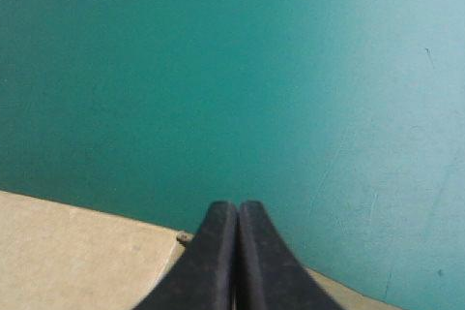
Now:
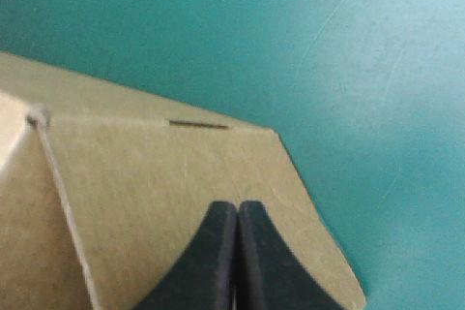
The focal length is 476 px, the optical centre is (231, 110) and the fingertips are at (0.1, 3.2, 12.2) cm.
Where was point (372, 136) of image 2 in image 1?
[366, 258]
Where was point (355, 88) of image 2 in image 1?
[348, 223]
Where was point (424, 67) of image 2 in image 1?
[392, 205]
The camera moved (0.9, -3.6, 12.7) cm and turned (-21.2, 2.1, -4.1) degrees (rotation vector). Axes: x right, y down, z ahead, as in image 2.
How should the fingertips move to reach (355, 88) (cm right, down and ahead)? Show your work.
Same point in image 1: (348, 223)
Lens distortion: small, but the point shifts too little to triangulate reliably
Depth ≈ 26.1 cm
Right of the camera = (x − centre x) × depth / focal length = (355 − 231) × 26.1 / 476 = 6.8 cm
Down from the camera = (y − centre y) × depth / focal length = (88 − 110) × 26.1 / 476 = -1.2 cm
Offset = (right, down, depth) − fingertips = (6.8, -1.2, 26.1) − (0.1, 3.2, 12.2) = (6.7, -4.4, 13.9) cm
Between the fingers? no
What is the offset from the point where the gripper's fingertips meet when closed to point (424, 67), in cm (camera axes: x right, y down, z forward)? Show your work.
Same point in image 1: (392, 205)
Lens distortion: small
Corrected for the turn = (392, 205) rotated by (21.2, -2.1, 4.1) degrees = (371, 37)
Disparity in x = 371 − 424 = -53 px
Pixels from centre = 371 − 231 = 140 px
Depth = (focal length × move right − pixels from centre × move ahead) / disparity = (476 × 0.9 − 140 × 12.7) / (-53) = (428.4 − 1778) / (-53) = -1349.6 / (-53) = 25.5 cm
Right of the camera = (x − centre x) × depth / focal length = (424 − 231) × 25.5 / 476 = 10.3 cm
Down from the camera = (y − centre y) × depth / focal length = (67 − 110) × 25.5 / 476 = -2.3 cm
Offset = (right, down, depth) − fingertips = (10.3, -2.3, 25.5) − (0.1, 3.2, 12.2) = (10.2, -5.5, 13.3) cm
Between the fingers? no
